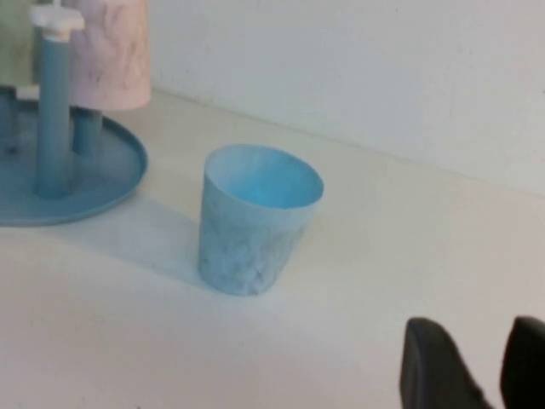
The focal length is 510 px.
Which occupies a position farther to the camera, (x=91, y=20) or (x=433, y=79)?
(x=433, y=79)

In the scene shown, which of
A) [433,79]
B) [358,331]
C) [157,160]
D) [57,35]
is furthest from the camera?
[433,79]

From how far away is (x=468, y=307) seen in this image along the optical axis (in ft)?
1.39

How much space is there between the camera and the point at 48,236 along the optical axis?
0.36 meters

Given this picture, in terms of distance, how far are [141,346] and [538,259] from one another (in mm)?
403

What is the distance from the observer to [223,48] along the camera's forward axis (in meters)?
0.58

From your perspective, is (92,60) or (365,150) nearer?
(92,60)

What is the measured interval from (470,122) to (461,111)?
0.061ft

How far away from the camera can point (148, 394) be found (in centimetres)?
28.3

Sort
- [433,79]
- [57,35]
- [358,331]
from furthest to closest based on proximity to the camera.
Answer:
1. [433,79]
2. [358,331]
3. [57,35]

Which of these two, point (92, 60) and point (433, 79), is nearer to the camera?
point (92, 60)

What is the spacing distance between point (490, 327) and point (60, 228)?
33.4cm

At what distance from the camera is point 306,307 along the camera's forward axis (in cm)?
37.3

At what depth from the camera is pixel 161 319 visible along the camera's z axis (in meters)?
0.33

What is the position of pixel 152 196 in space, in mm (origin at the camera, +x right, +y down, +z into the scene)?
(-99, -16, 435)

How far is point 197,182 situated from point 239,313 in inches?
6.33

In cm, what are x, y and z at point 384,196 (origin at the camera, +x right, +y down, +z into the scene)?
(11.9, -2.0, 54.0)

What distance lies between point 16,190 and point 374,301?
284mm

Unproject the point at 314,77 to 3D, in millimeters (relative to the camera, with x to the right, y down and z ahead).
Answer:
(50, -157, 591)

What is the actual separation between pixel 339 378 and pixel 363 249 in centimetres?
14.9

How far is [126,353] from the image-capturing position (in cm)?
30.1

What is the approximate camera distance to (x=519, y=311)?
0.44 meters

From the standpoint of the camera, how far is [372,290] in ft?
1.34
